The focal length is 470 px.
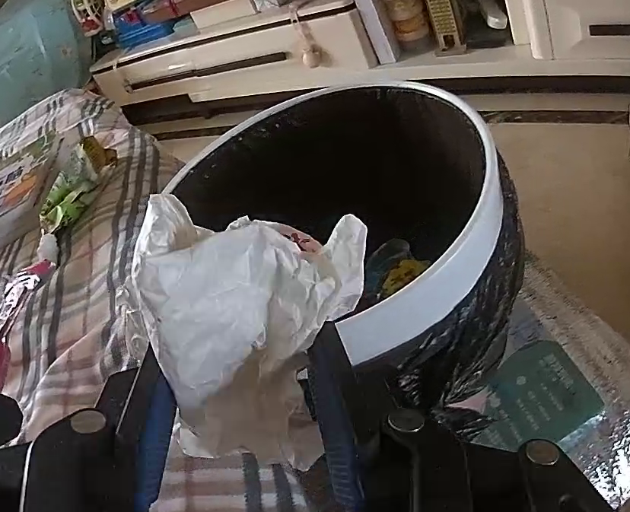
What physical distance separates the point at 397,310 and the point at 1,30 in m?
1.91

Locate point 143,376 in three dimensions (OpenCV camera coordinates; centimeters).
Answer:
(-3.6, 2.7, 9.5)

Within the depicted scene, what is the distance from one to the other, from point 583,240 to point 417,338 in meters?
0.64

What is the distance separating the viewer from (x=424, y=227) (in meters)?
0.32

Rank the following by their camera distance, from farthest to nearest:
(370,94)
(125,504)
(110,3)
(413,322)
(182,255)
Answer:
1. (110,3)
2. (370,94)
3. (413,322)
4. (182,255)
5. (125,504)

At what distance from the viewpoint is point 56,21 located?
1.38 meters

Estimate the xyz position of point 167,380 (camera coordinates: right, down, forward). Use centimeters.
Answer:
(-3.3, 2.9, 10.2)

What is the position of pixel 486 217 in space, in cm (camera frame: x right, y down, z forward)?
(6.6, -1.3, 17.0)

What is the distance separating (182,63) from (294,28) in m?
0.42

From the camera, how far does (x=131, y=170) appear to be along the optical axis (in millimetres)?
355

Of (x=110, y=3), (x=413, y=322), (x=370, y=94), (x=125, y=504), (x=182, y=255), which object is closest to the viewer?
(x=125, y=504)

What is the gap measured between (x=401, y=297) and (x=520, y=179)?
743mm

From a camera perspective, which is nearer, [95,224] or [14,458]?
[14,458]

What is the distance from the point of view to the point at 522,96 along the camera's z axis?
927 mm

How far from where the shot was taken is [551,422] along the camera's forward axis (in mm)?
303

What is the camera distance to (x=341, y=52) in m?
1.05

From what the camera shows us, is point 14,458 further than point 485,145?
No

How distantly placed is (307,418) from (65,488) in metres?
0.07

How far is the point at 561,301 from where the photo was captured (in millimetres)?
428

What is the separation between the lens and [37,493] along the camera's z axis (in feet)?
0.18

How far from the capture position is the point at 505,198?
19.1 cm

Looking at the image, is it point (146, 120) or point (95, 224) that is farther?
point (146, 120)

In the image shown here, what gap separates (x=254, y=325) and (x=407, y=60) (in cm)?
106.1
